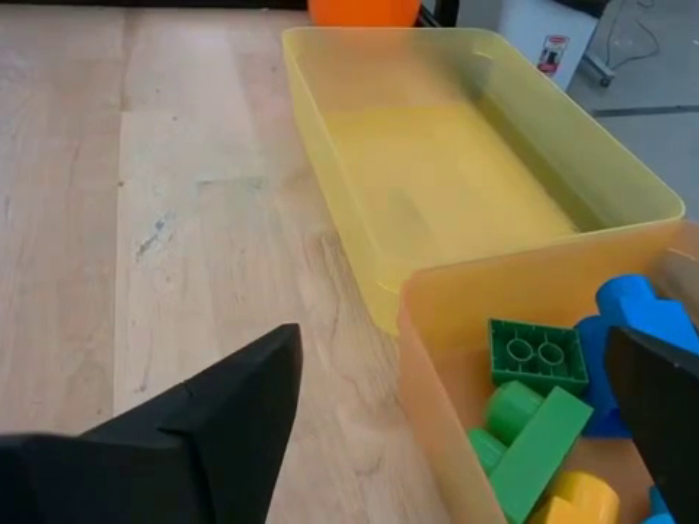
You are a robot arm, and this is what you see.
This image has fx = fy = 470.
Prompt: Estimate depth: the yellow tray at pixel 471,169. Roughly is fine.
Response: The z-distance from the camera to the yellow tray at pixel 471,169 is 0.37 m.

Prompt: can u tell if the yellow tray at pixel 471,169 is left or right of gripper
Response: With the gripper as reference, the yellow tray at pixel 471,169 sits to the right.

